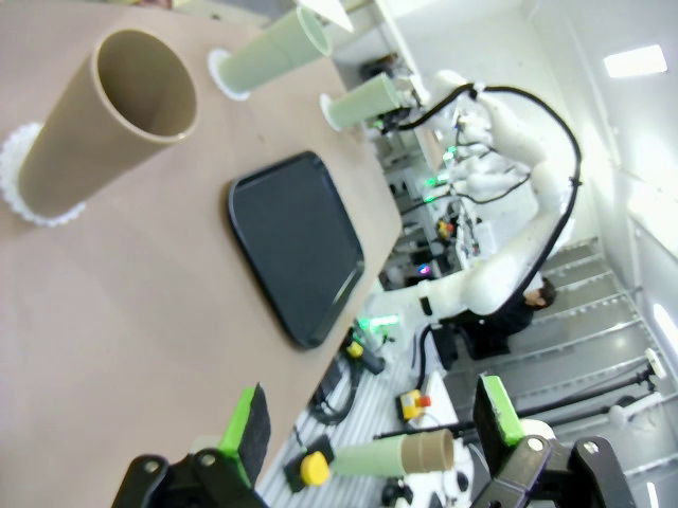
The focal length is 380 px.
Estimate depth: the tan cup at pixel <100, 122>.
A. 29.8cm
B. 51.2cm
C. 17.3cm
C. 17.3cm
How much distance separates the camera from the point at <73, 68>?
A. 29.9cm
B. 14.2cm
A. 29.9cm
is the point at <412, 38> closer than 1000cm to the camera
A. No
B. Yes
B. Yes
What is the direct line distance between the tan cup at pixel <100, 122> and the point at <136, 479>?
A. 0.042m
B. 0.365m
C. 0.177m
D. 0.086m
C. 0.177m
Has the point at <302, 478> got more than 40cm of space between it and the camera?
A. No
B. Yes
B. Yes
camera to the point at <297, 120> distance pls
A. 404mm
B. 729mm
B. 729mm
